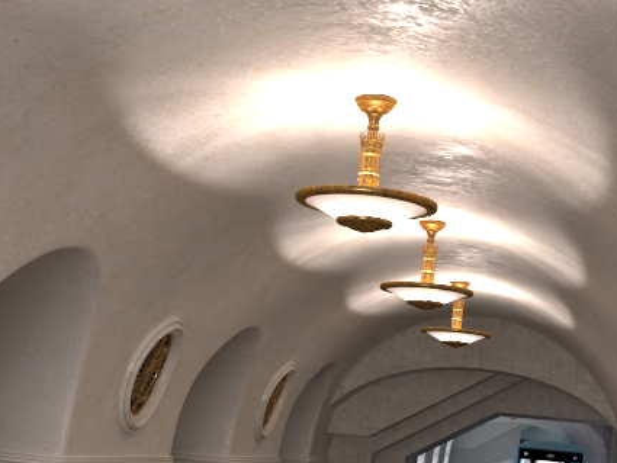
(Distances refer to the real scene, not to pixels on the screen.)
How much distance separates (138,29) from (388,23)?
1.43 m

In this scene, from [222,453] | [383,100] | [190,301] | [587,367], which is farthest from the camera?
[587,367]

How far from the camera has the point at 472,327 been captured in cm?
2312

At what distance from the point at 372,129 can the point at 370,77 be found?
0.56 m

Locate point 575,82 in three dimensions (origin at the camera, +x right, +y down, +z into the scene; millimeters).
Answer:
(1485, -827, 7189)

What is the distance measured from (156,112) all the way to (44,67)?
56.1 inches

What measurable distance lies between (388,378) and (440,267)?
6.95 meters

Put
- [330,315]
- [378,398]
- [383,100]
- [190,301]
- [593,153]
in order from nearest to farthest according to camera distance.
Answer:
[593,153] → [383,100] → [190,301] → [330,315] → [378,398]

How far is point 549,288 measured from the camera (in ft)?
53.1

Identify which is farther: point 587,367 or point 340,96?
point 587,367

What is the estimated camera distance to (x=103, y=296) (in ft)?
35.4

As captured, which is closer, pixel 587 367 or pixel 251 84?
pixel 251 84

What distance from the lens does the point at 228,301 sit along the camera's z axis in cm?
1392

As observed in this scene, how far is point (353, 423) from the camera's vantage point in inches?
949

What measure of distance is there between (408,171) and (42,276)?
3.31 metres

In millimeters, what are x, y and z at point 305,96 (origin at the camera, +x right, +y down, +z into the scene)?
(-18, -941, 9124)

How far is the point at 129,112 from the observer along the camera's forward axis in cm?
843

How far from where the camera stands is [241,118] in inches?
368

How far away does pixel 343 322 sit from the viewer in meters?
19.3

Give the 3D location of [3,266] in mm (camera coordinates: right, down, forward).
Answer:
(-2083, 243, 8873)

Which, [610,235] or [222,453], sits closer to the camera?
[610,235]

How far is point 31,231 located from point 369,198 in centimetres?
233

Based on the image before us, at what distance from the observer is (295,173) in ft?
36.6
